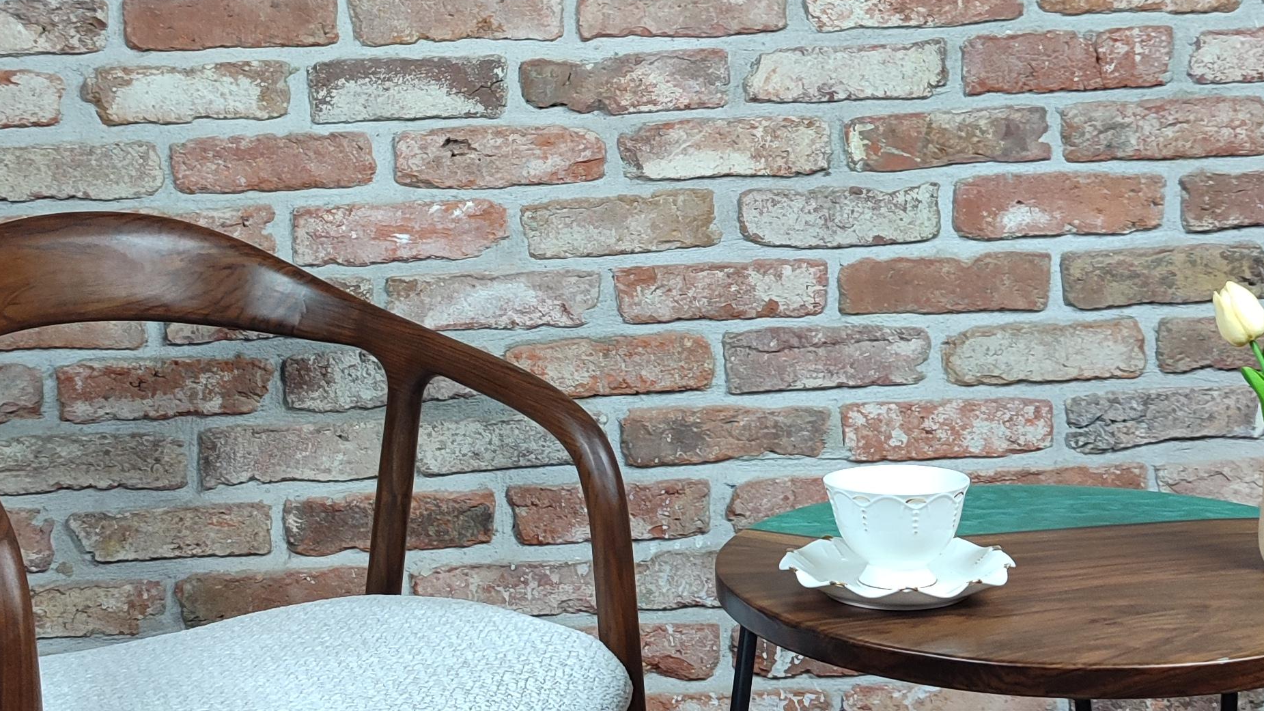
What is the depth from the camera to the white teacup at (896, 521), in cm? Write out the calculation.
Opposite edges: (823, 481), (969, 481)
True span parallel to the image plane ≈ 10.4 cm
Span in pixels = 969 − 823 = 146 px
Focal length ≈ 1950 px
Distance = focal length × true span ÷ span in pixels = 1950 × 10.4 ÷ 146 = 138.9 cm
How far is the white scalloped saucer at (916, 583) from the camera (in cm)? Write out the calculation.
Opposite edges: (779, 568), (1012, 565)
True span parallel to the image plane ≈ 16.6 cm
Span in pixels = √((1012 − 779)² + (568 − 565)²) = 233 px
Distance = focal length × true span ÷ span in pixels = 1950 × 16.6 ÷ 233 = 138.9 cm
